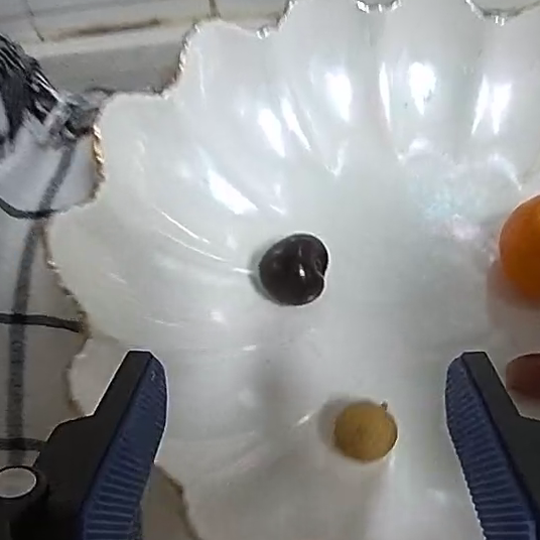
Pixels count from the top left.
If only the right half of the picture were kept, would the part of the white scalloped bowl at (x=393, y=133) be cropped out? no
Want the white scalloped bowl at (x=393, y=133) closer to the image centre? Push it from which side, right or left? right
